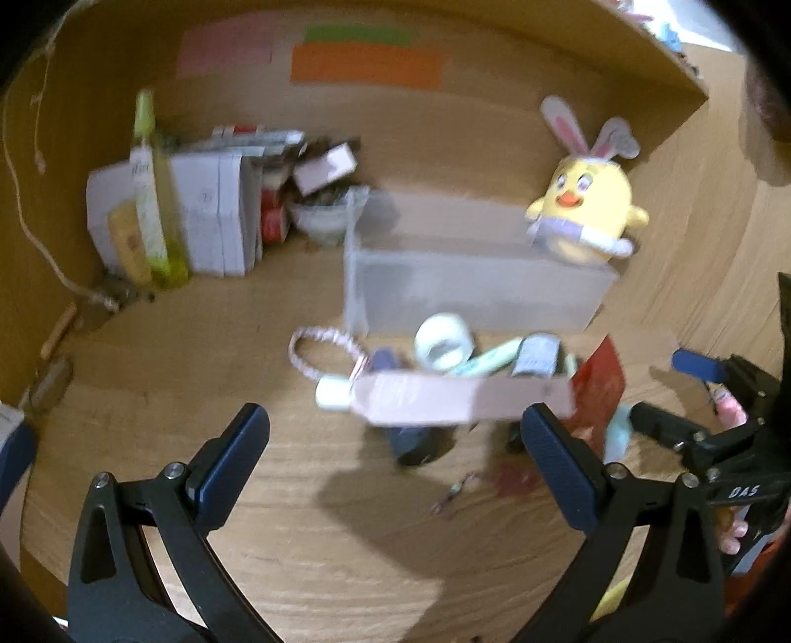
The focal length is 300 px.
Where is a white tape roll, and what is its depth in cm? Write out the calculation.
Pixel: (443, 340)
Endpoints: (416, 355), (468, 328)
Size in pixels = √((468 − 416)² + (355 − 328)²) = 59 px
Actual size ≈ 4.2 cm
Depth = focal length × actual size ÷ size in pixels = 300 × 4.2 ÷ 59 = 21.4 cm
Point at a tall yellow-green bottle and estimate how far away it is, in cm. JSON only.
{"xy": [154, 199], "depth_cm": 21.0}
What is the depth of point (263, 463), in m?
0.152
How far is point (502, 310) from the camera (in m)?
0.250
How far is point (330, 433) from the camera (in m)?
0.177
